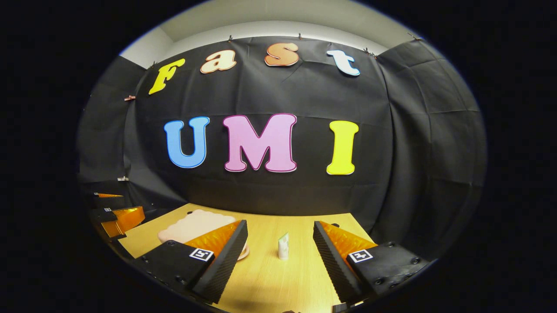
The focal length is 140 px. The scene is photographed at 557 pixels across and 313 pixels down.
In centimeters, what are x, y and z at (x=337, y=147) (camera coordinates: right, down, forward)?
(29.3, -7.6, 65.3)

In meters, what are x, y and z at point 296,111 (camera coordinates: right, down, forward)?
(0.088, -0.271, 0.632)

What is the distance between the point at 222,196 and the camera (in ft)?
2.44

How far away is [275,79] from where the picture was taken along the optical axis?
61.2 centimetres

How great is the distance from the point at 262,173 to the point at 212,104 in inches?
19.63

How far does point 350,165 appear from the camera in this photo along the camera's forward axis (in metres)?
0.67

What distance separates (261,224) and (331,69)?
1.06m

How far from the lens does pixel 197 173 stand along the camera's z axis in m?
0.70

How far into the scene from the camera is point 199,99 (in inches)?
24.23

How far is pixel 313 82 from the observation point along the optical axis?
0.61m

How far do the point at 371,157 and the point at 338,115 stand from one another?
32.1 centimetres

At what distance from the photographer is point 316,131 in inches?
25.35

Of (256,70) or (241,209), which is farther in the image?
(241,209)

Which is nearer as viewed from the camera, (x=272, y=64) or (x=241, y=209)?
(x=272, y=64)

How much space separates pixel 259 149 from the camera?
0.66m

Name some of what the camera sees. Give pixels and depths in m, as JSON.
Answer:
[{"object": "small white tube", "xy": [283, 247], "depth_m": 0.371}]

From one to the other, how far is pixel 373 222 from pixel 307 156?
740mm
